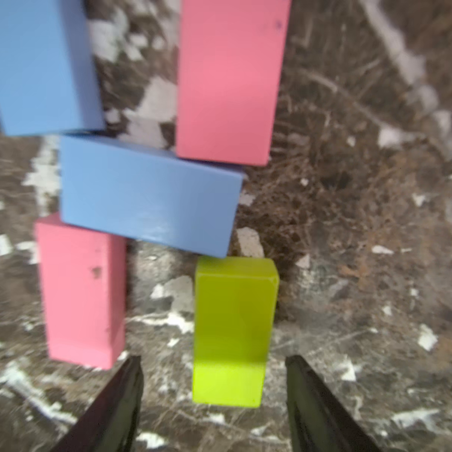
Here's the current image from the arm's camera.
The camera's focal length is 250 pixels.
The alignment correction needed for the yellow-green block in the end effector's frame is 1 cm to the right and 1 cm up.
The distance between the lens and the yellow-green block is 10 cm.
